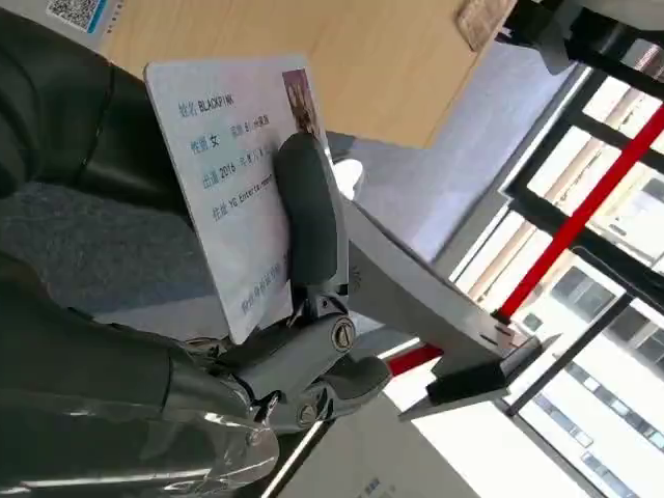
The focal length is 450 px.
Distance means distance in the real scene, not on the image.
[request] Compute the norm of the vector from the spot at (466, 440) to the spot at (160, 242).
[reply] 253 cm
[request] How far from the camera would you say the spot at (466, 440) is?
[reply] 304 cm
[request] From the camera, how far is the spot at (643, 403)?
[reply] 299 cm
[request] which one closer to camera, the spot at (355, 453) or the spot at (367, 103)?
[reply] the spot at (367, 103)
